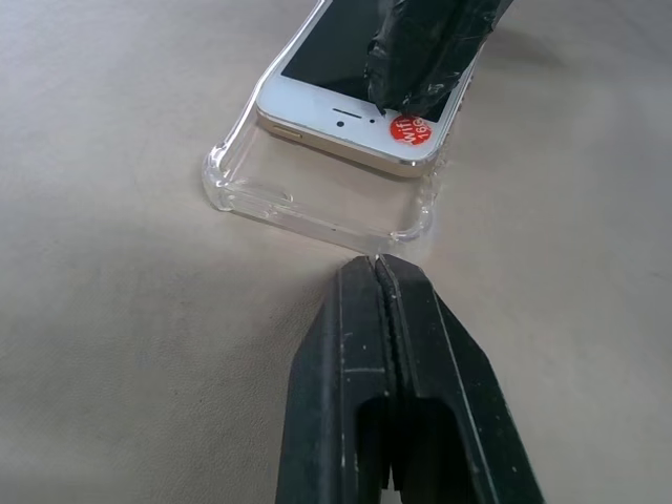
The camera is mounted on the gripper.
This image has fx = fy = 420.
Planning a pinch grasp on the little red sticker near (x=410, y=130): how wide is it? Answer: 1.1 centimetres.
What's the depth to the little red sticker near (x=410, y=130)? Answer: 10.9 centimetres.
